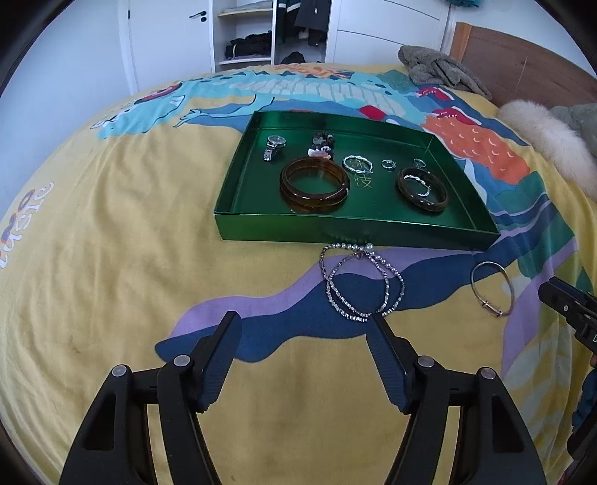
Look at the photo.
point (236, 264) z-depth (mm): 184
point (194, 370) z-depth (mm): 68
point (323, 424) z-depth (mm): 122
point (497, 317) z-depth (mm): 167
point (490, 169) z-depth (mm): 281
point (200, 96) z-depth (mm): 441
